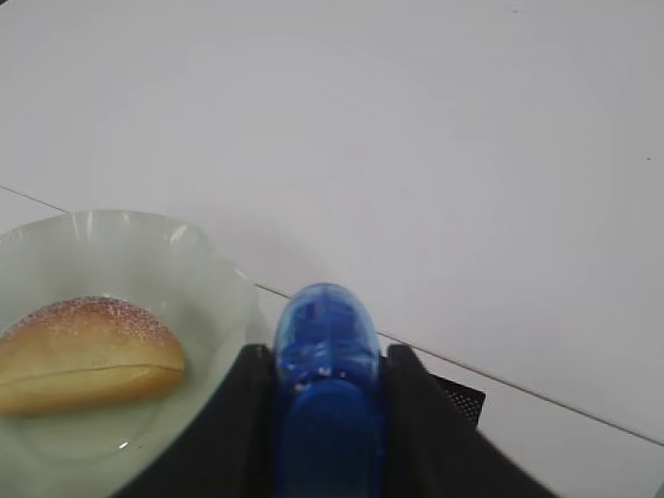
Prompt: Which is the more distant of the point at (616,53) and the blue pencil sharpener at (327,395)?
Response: the point at (616,53)

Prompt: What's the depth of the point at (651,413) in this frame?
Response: 37.3 centimetres

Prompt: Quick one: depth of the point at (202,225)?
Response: 48.2 centimetres

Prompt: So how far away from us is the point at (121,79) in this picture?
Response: 61.3 centimetres

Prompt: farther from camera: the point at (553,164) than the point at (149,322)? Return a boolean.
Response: true

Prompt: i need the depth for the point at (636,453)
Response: 35.8 centimetres

